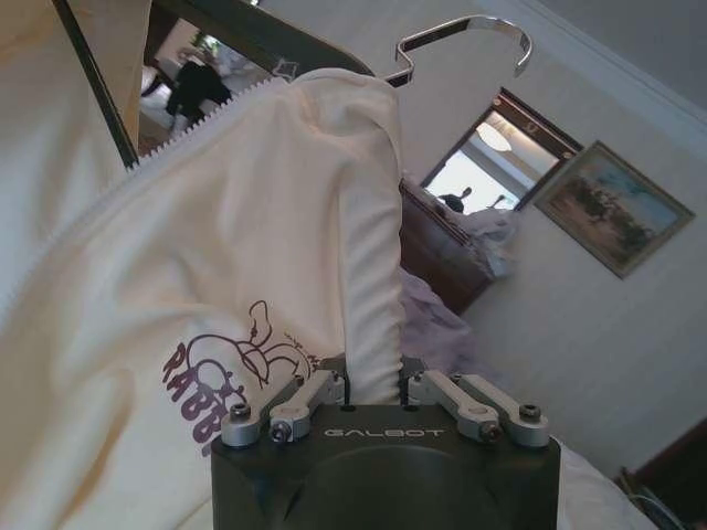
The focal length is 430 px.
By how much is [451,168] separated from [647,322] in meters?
1.751

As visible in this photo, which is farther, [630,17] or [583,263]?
[583,263]

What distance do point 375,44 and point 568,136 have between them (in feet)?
5.707

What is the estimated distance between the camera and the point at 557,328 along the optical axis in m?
3.140

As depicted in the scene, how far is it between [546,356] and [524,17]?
100.15 inches

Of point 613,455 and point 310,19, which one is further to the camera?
point 310,19

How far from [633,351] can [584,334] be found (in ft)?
1.049

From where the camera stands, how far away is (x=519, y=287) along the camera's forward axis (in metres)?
3.231

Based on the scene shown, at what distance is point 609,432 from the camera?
301.1 cm

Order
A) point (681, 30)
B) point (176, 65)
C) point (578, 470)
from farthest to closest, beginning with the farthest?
1. point (176, 65)
2. point (681, 30)
3. point (578, 470)

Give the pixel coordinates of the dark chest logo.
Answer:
(225, 381)

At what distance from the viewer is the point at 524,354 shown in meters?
3.216

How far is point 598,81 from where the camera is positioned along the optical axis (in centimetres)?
306.0

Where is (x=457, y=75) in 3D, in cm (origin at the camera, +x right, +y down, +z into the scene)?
(86.1, -152.4, 339.9)

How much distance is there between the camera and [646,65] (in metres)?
2.838

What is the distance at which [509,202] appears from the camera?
3.216 meters

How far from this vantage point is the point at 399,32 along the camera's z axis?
3.526m

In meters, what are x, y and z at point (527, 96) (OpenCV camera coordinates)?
(1.339, -1.290, 3.223)
